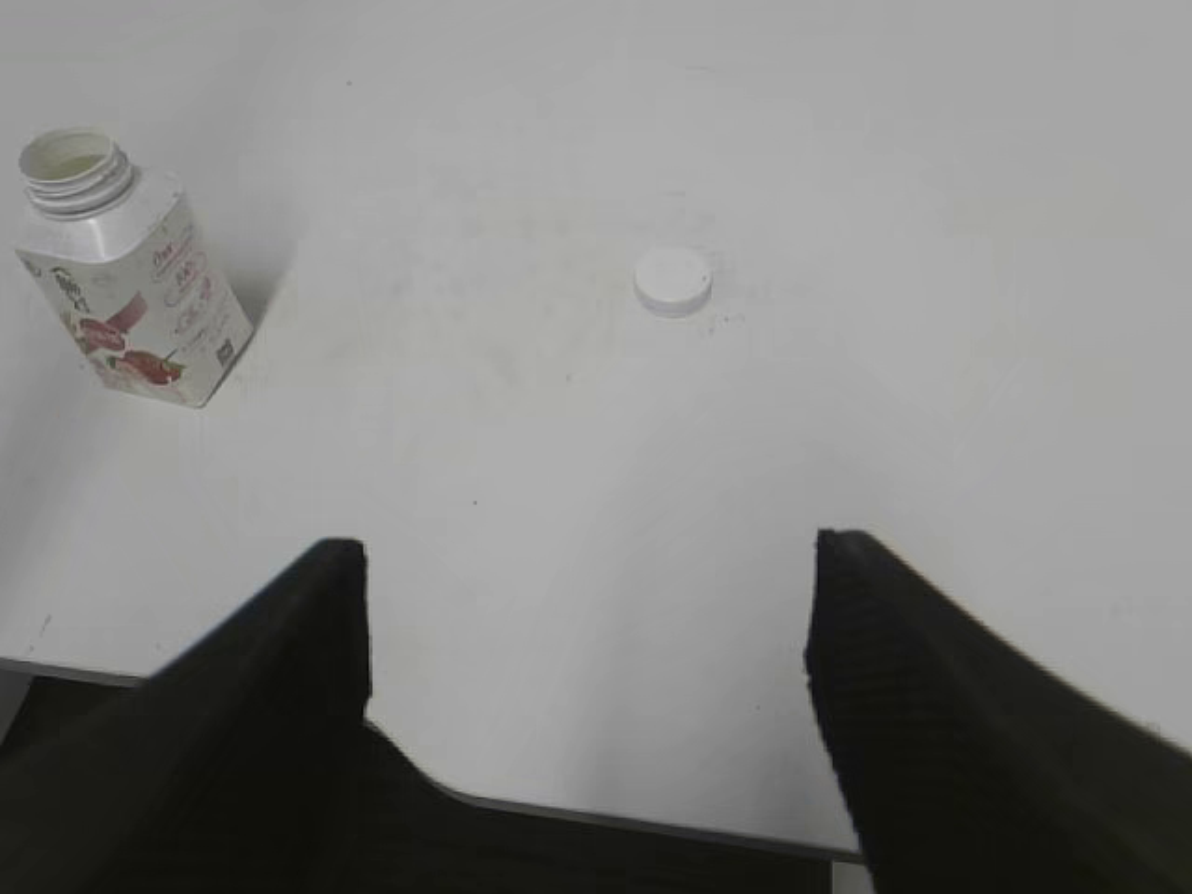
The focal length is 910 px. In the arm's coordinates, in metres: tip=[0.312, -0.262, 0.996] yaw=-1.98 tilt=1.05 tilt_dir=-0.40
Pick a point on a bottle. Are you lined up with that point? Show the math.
Bottle: at (108, 246)
Spot straight below the gripper: (600, 888)
Offset right in the image ≈ -0.186 m
Offset up in the image ≈ 0.216 m
Image right, in the arm's axes = (cos(yaw), sin(yaw)) = (cos(-1.98), sin(-1.98)) = (-0.398, -0.917)
Image up, in the arm's axes = (-sin(yaw), cos(yaw)) = (0.917, -0.398)
Move = offset right · image right + offset up · image up = -0.186 · (-0.398, -0.917) + 0.216 · (0.917, -0.398) = (0.272, 0.085) m
Target = tip + move = (0.312, -0.262) + (0.272, 0.085) = (0.584, -0.177) m
Distance to move = √(0.272² + 0.085²) = 0.285 m
Lined up (within 0.02 m)? 0.285 ≥ 0.02, so no
